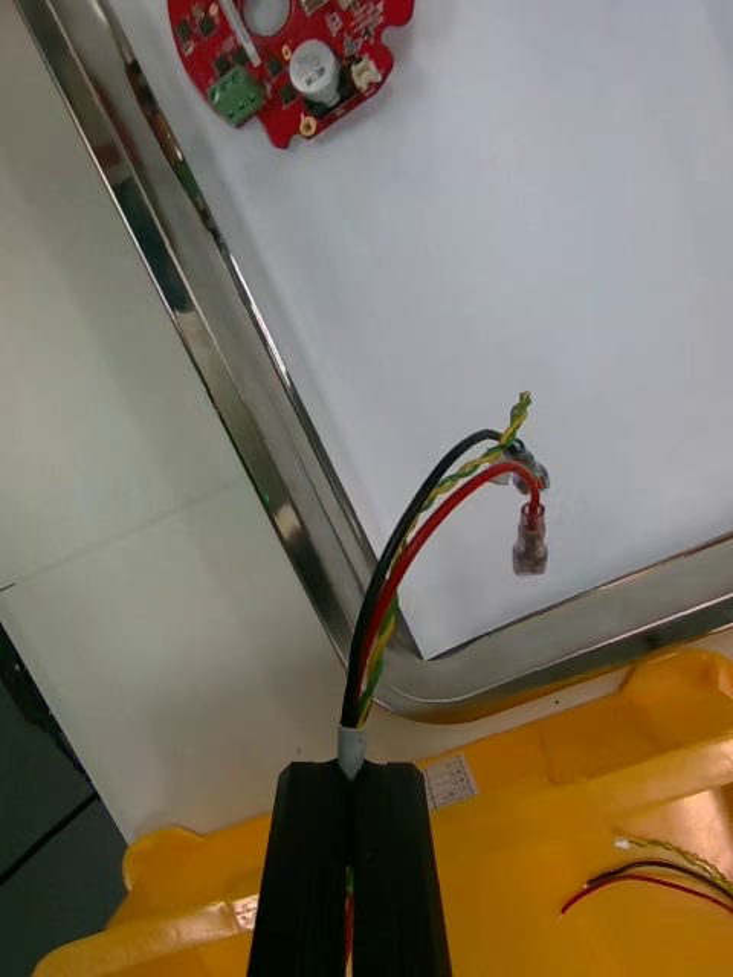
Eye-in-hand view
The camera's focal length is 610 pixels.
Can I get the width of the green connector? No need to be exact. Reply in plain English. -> 17 millimetres, roughly.
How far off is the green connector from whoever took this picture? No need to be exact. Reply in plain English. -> The depth is 211 millimetres.
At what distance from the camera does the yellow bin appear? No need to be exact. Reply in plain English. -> The yellow bin sits about 194 millimetres away.
